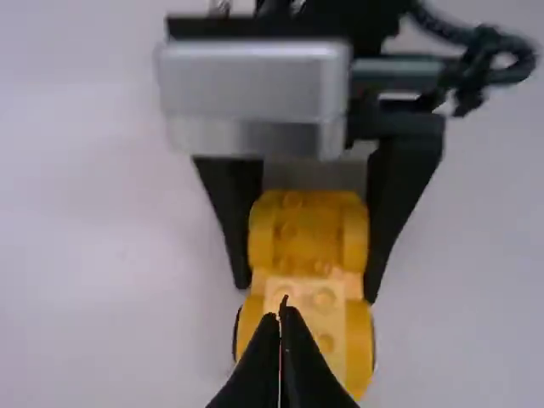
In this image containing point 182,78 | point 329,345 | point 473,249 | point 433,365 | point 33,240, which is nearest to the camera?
point 182,78

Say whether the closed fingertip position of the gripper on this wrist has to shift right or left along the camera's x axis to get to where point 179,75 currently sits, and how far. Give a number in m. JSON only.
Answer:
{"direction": "left", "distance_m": 0.027}

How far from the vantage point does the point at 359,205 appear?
157mm

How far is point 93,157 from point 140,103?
0.169 feet

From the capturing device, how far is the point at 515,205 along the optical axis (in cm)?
18.5

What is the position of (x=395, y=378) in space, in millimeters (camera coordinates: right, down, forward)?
(55, 81, 155)

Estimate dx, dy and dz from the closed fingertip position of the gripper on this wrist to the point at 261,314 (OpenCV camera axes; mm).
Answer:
(-8, 11, 46)

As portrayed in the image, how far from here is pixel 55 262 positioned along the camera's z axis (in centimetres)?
19.4

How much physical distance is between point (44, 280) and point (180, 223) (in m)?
0.084

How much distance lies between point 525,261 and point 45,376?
0.839ft

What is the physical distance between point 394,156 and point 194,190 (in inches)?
4.98

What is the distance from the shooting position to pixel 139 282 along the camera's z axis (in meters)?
0.185

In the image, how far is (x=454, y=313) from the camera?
0.165 meters

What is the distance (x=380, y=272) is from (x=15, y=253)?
0.690ft

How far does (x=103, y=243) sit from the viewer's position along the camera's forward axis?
0.643ft

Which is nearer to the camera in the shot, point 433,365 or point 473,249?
point 433,365

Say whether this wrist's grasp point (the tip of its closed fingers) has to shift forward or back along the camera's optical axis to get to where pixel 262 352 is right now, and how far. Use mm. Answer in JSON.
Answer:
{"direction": "back", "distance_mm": 27}

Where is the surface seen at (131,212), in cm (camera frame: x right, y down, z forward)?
(-9.1, 0.3, 20.3)

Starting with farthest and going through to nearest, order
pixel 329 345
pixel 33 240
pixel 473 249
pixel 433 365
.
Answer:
pixel 33 240, pixel 473 249, pixel 433 365, pixel 329 345

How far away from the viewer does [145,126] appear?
229 mm

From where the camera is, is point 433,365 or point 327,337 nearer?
point 327,337

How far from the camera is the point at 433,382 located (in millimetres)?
153

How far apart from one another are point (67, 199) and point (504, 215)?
0.262 meters

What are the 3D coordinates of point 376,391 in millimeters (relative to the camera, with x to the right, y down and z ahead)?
(46, 86, 154)

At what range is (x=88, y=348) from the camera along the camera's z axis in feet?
0.566

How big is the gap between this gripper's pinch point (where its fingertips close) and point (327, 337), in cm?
4.4
